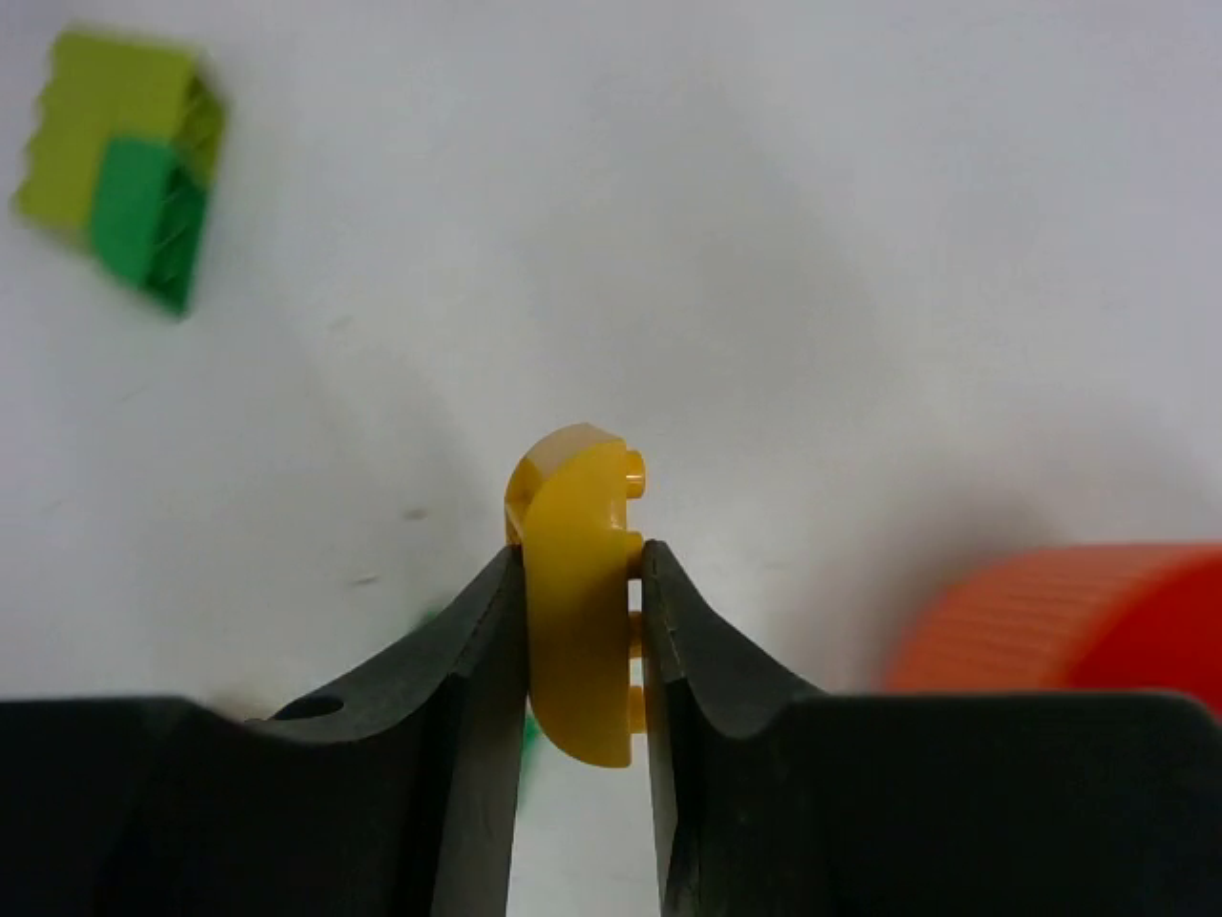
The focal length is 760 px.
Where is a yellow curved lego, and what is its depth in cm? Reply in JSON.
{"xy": [569, 488], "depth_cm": 13.5}
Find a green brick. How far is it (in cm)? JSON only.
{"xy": [149, 201], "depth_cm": 21.6}
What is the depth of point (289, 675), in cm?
23.8
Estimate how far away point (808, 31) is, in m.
0.283
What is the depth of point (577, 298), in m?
0.262
